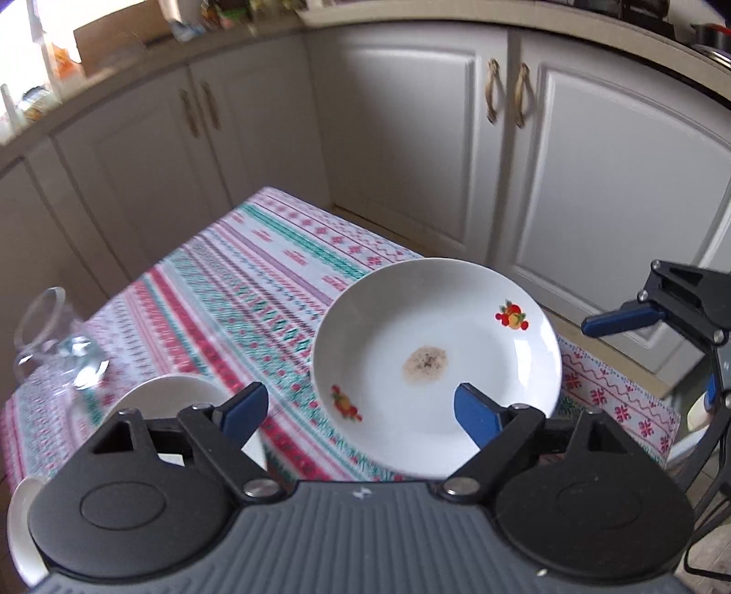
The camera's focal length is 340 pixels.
Taking the white plate at 434,361 as the reference, how far behind it is the spot at 293,223 in depth, in mm? No need to be exact.
Answer: roughly 150 mm
Tell me how far into the scene the spot at 424,198 sits, measured from the camera. (in mm) No need to be exact.
Answer: roughly 917 mm
Of the two, the spot at 301,48 and the spot at 289,321, which one is farther back?
Answer: the spot at 301,48
Which sits in front relative to the camera, the spot at 359,359 or the spot at 614,357?
Answer: the spot at 359,359
